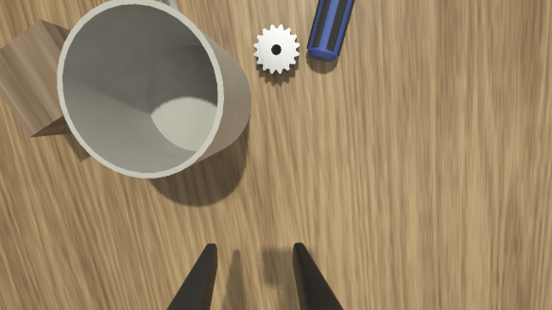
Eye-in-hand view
To line the gripper up with the mug, it needs to move 3 in to the left.
Relative to the jaws, the side-to-side position of the cube is 6 in to the left.
To be in line with the screwdriver, the fingertips should slide 2 in to the right.
